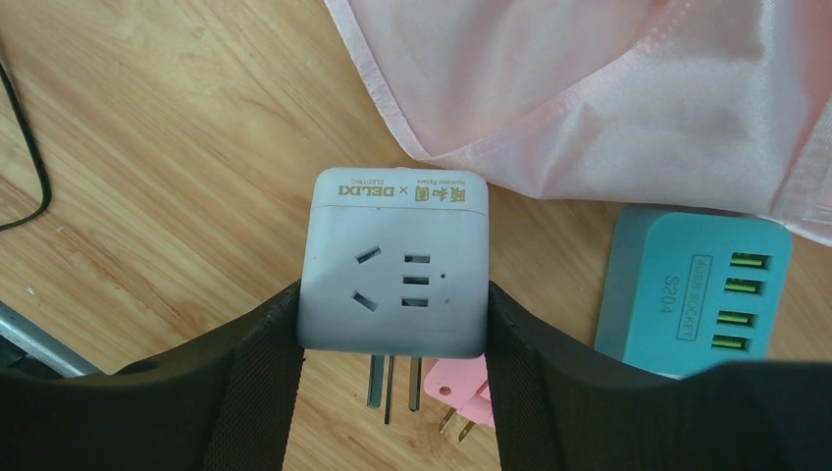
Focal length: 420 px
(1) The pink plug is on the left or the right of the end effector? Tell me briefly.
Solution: Going by the photo, right.
